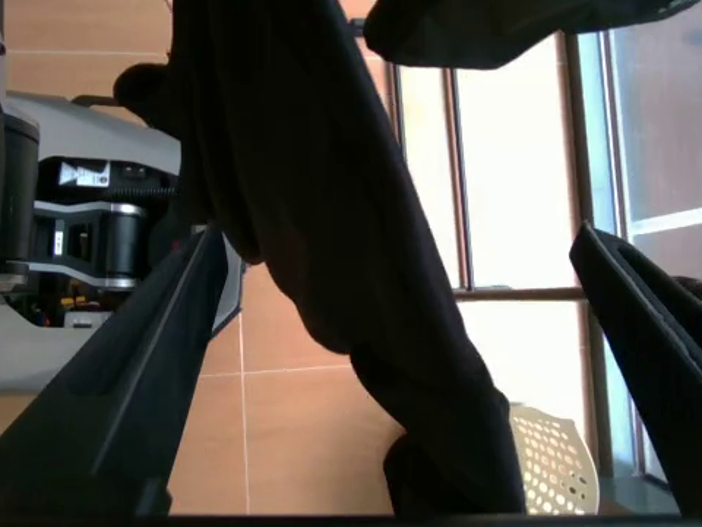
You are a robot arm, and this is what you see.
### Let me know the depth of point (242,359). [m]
1.19 meters

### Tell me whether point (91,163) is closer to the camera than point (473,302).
Yep

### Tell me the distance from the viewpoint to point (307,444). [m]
1.20 meters

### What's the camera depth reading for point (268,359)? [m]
1.21 meters

